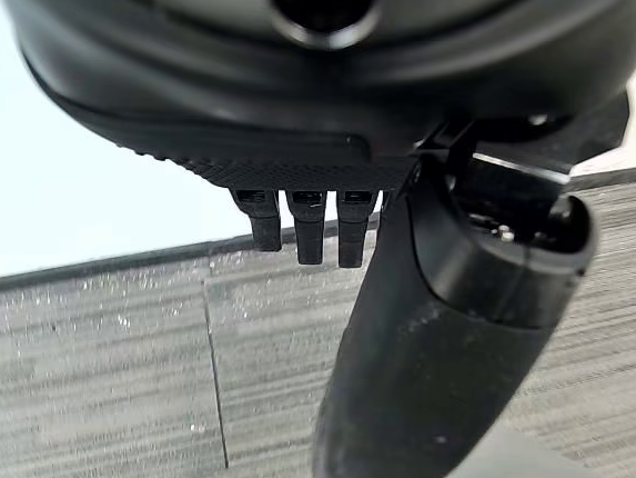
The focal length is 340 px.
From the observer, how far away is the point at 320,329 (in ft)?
1.49

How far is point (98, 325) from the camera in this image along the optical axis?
464 mm

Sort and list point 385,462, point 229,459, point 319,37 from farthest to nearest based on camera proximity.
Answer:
point 229,459 → point 385,462 → point 319,37

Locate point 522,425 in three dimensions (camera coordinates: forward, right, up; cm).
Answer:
(43.6, 28.1, -25.6)

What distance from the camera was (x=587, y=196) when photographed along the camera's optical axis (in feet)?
1.63

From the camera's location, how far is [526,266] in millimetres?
52

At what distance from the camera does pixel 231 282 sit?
18.58 inches

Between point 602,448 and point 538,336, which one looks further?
point 602,448

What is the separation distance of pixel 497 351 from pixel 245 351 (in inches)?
16.84

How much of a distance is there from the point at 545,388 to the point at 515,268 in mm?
528

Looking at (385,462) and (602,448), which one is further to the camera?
(602,448)

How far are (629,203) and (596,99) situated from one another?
62.9 cm

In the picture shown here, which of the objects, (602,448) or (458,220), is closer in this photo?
(458,220)

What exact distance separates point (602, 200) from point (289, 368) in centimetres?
53.7

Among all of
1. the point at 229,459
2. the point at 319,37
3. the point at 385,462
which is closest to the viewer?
the point at 319,37

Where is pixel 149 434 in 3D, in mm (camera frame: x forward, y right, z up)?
(431, -212, -246)

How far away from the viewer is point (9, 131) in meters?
0.23

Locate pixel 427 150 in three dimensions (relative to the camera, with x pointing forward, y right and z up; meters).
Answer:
(0.060, 0.020, 0.016)

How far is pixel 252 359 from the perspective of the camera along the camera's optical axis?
44.6 centimetres

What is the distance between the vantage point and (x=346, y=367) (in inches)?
3.31

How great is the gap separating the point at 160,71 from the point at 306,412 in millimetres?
458

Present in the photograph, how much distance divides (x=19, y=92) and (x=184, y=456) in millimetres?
418

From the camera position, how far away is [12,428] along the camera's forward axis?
440 mm
